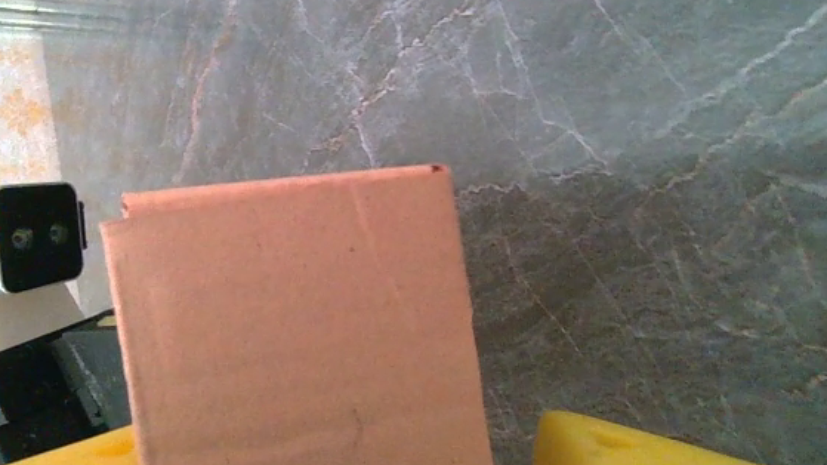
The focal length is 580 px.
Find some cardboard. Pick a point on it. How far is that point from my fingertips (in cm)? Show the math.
Where the fingertips would meet: at (361, 439), depth: about 9.3 cm
Cardboard: at (296, 311), depth: about 6.8 cm
Forward = object depth - fingertip depth = 6.8 - 9.3 = -2.5 cm
Right of the fingertips: about -0.8 cm
Down from the fingertips: about -2.5 cm
Distance = sqrt(forward^2 + right^2 + down^2) = sqrt((-2.5)^2 + (-0.8)^2 + (-2.5)^2) = 3.6 cm
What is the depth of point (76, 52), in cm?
56.2
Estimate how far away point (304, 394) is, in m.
0.068
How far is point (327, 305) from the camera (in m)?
0.068
